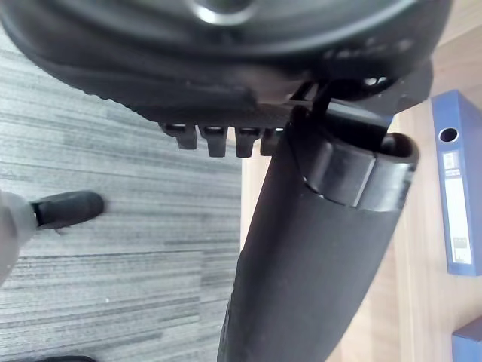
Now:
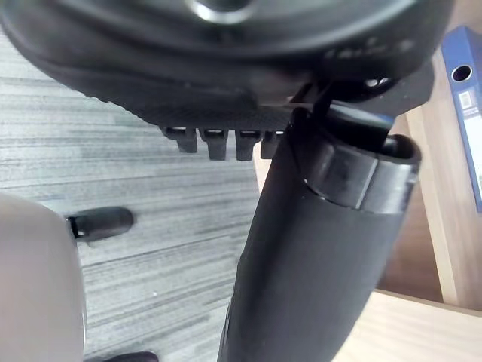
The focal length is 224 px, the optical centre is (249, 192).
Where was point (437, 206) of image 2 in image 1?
[406, 260]
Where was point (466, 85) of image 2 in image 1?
[451, 147]
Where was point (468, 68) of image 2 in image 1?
[455, 131]
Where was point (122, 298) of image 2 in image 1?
[70, 299]
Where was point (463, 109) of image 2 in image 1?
[445, 169]
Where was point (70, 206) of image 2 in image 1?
[37, 190]
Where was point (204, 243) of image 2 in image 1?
[173, 255]
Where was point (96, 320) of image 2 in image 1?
[37, 317]
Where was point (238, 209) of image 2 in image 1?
[216, 225]
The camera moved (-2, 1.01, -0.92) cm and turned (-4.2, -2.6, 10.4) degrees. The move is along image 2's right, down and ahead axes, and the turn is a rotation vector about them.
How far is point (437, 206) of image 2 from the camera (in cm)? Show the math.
Same point in image 1: (406, 260)
Lens distortion: small
Corrected for the turn = (406, 260) rotated by (4.2, 2.6, -10.4) degrees = (428, 214)
Shift in x = 428 − 437 = -9 px, too small to triangulate
Depth by eye ≈ 31.3 cm
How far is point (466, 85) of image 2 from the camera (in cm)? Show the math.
Same point in image 1: (451, 147)
Lens distortion: small
Corrected for the turn = (451, 147) rotated by (4.2, 2.6, -10.4) degrees = (462, 88)
Shift in x = 462 − 466 = -4 px, too small to triangulate
Depth by eye ≈ 35.8 cm
